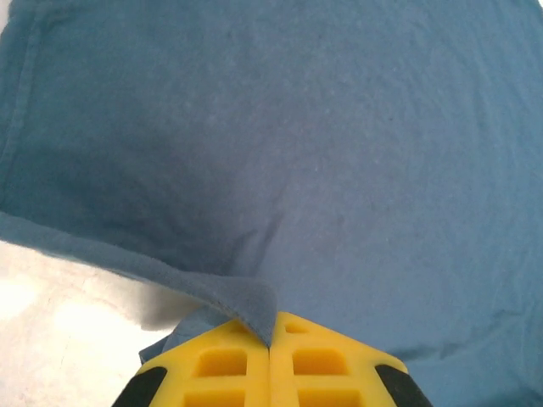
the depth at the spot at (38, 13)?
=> ~190 mm
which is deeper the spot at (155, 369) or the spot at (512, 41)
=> The spot at (512, 41)
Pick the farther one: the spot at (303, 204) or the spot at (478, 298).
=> The spot at (478, 298)
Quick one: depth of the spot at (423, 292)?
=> ~316 mm
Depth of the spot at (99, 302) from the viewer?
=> ~216 mm
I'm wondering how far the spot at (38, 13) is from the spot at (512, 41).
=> ~405 mm
